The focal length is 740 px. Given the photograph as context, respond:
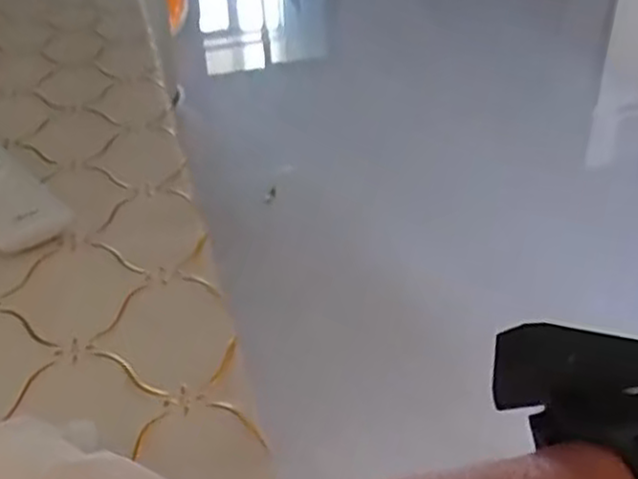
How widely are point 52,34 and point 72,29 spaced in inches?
0.82

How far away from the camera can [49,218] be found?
0.47 m

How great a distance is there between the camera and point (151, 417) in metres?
0.36

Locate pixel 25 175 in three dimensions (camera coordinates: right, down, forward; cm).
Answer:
(-20.1, -4.4, 51.3)

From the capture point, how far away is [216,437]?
0.34m

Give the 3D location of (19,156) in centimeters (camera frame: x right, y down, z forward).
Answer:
(-22.2, -6.2, 55.7)

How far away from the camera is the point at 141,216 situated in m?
0.50

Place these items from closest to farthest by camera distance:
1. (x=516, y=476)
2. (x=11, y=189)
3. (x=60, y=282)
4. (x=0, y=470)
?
(x=516, y=476) → (x=0, y=470) → (x=60, y=282) → (x=11, y=189)

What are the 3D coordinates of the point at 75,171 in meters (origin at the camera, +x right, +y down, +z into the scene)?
(-0.178, -0.049, 0.547)

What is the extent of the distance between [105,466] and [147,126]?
350 mm

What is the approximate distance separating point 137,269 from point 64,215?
0.218ft

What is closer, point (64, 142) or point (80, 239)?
point (80, 239)

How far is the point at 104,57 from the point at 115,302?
36.1cm

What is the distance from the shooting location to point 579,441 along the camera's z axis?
0.841 feet

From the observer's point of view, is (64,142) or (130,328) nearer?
(130,328)

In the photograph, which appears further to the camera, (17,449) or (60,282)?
(60,282)

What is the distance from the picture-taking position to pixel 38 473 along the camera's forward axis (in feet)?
0.97

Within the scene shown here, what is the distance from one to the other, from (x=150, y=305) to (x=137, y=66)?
373mm

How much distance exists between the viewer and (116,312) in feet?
1.37

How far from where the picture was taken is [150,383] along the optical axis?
37.5cm

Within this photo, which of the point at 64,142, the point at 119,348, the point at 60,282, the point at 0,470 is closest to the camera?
the point at 0,470

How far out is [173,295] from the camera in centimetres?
42.7

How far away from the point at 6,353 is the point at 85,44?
16.15 inches
